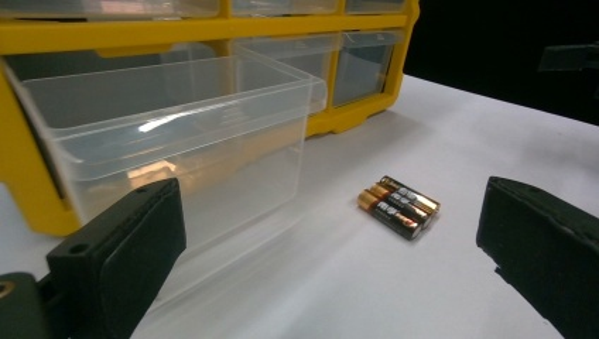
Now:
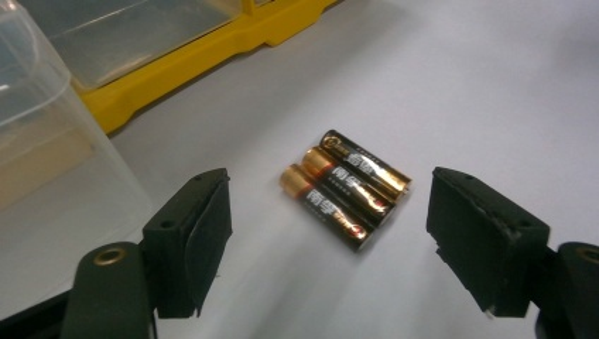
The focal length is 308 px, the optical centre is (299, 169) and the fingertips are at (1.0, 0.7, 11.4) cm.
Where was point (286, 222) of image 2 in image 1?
[361, 222]
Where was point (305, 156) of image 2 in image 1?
[372, 186]
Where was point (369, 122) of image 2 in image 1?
[406, 178]
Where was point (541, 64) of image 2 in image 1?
[515, 159]
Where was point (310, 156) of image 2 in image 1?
[375, 187]
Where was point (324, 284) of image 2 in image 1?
[391, 254]
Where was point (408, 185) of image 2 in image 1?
[438, 207]
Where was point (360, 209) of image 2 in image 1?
[411, 213]
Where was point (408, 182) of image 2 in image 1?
[438, 205]
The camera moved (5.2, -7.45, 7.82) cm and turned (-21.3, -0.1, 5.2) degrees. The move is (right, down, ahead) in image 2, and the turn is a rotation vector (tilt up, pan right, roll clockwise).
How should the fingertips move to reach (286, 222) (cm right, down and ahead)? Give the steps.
In image 1: (361, 222)
Lens distortion: small
Without the rotation = (361, 222) rotated by (21.3, 0.1, -5.2) degrees = (361, 100)
Shift in y = 100 - 222 = -122 px
Pixels from centre = 100 - 169 = -69 px
Depth = (focal length × move down - pixels from centre × move ahead) / shift = (308 × (-7.45) - (-69) × 7.82) / (-122) = (-2294.6 - (-539.58)) / (-122) = -1755.02 / (-122) = 14.4 cm
Right of the camera = (x - centre x) × depth / focal length = (286 - 299) × 14.4 / 308 = -0.6 cm
Down from the camera = (y - centre y) × depth / focal length = (222 - 169) × 14.4 / 308 = 2.5 cm
From the fingertips = (right, down, depth) - fingertips = (-0.6, 2.5, 14.4) - (1.0, 0.7, 11.4) = (-1.6, 1.8, 3.0) cm
Between the fingers? no
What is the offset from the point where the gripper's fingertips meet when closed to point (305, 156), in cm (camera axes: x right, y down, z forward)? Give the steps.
In image 1: (372, 186)
Lens distortion: small
Without the rotation = (372, 186) rotated by (21.3, 0.1, -5.2) degrees = (372, 61)
Shift in y = 61 - 156 = -95 px
Pixels from centre = 61 - 169 = -108 px
Depth = (focal length × move down - pixels from centre × move ahead) / shift = (308 × (-7.45) - (-108) × 7.82) / (-95) = (-2294.6 - (-844.56)) / (-95) = -1450.04 / (-95) = 15.3 cm
Right of the camera = (x - centre x) × depth / focal length = (305 - 299) × 15.3 / 308 = 0.3 cm
Down from the camera = (y - centre y) × depth / focal length = (156 - 169) × 15.3 / 308 = -0.6 cm
From the fingertips = (right, down, depth) - fingertips = (0.3, -0.6, 15.3) - (1.0, 0.7, 11.4) = (-0.7, -1.3, 3.9) cm
Between the fingers? no
